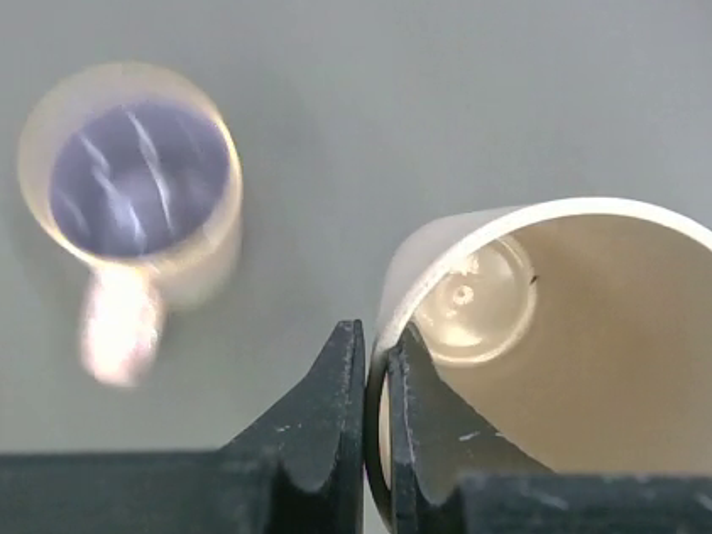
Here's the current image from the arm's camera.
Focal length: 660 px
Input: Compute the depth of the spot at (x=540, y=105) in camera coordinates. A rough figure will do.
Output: The spot at (x=540, y=105) sits about 500 mm away.
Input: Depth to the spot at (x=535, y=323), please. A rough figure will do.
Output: Around 216 mm.
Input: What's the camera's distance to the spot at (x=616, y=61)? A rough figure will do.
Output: 526 mm.
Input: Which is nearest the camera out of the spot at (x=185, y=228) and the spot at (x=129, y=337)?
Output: The closer one is the spot at (x=129, y=337).
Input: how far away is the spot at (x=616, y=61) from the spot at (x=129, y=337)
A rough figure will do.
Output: roughly 433 mm
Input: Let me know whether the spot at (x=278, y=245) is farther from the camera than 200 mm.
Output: yep
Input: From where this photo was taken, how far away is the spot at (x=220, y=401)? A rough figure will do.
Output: Roughly 397 mm from the viewpoint.
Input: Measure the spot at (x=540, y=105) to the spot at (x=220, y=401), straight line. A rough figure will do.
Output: Around 318 mm, point to point.
